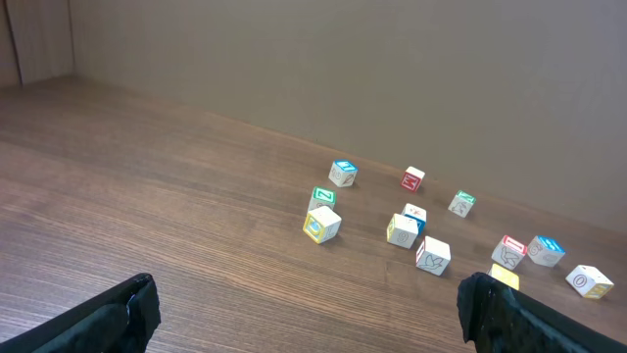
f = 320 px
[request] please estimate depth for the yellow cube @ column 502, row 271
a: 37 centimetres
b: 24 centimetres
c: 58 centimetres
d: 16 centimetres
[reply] a
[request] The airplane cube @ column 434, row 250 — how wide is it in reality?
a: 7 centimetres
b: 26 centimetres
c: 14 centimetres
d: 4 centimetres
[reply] d
